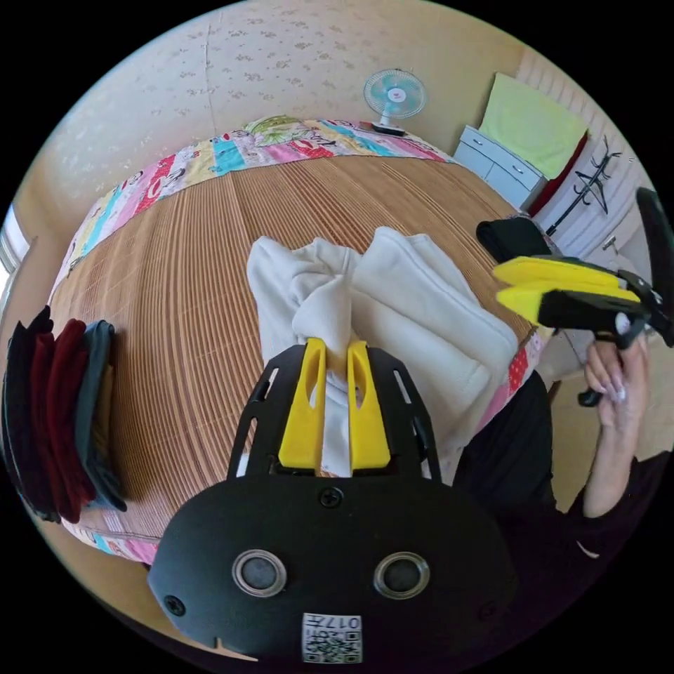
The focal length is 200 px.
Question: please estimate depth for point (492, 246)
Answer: 379 mm

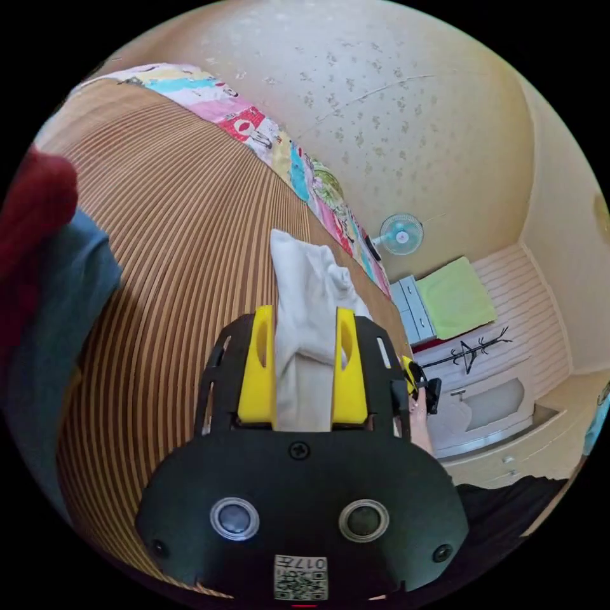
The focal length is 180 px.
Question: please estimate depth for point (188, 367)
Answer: 133 mm

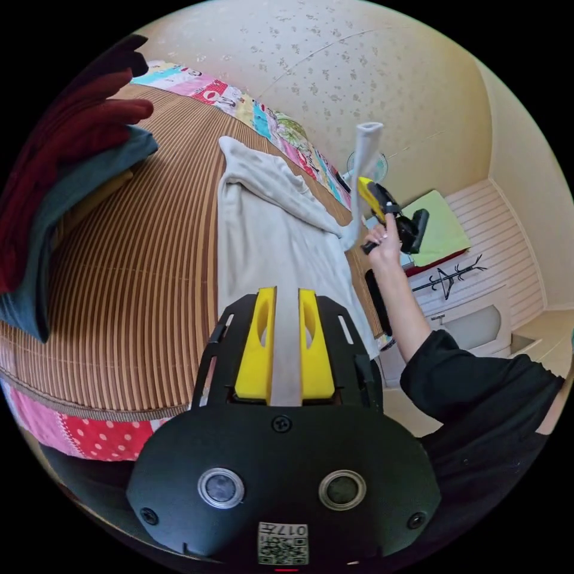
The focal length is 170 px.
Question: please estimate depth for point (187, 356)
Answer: 154 mm

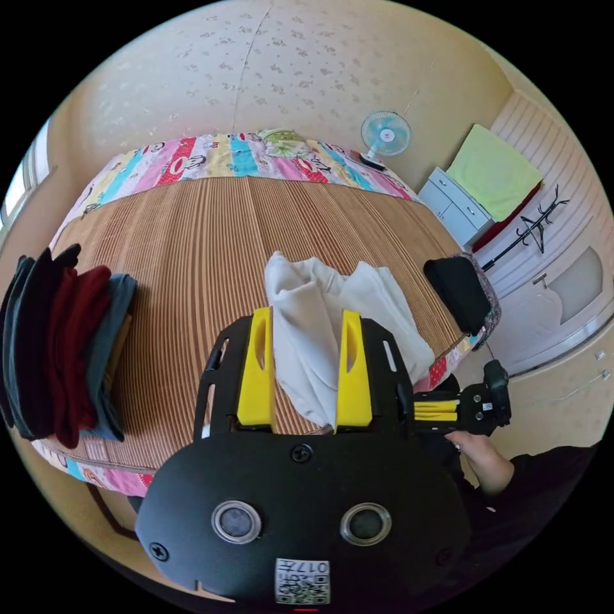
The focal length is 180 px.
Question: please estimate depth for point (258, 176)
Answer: 579 mm

